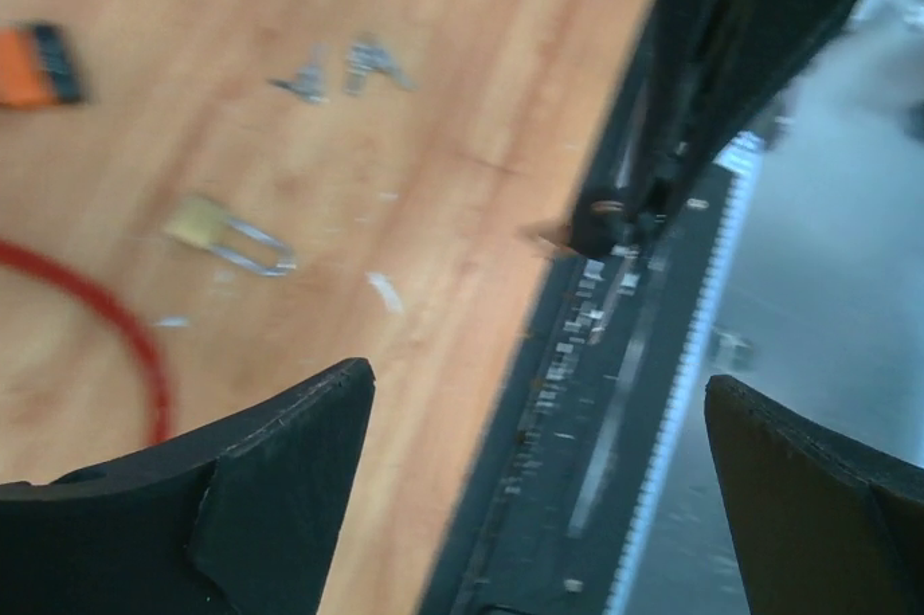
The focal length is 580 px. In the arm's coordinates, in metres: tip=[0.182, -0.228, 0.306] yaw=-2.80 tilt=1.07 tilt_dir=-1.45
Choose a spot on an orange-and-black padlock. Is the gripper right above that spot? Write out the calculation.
Orange-and-black padlock: at (23, 55)
Going straight down, the gripper lands at: (389, 386)
Offset right in the picture ≈ -0.231 m
Offset up in the picture ≈ 0.189 m
Picture right, in the arm's axes = (cos(yaw), sin(yaw)) = (cos(-2.80), sin(-2.80)) = (-0.942, -0.335)
Picture up, in the arm's axes = (-sin(yaw), cos(yaw)) = (0.335, -0.942)
Move = offset right × picture right + offset up × picture up = -0.231 × (-0.942, -0.335) + 0.189 × (0.335, -0.942) = (0.281, -0.101) m
Goal = tip + move = (0.182, -0.228) + (0.281, -0.101) = (0.463, -0.329) m
Distance to move = √(0.281² + (-0.101)²) = 0.299 m
Lined up (within 0.02 m)? 0.299 ≥ 0.02, so no
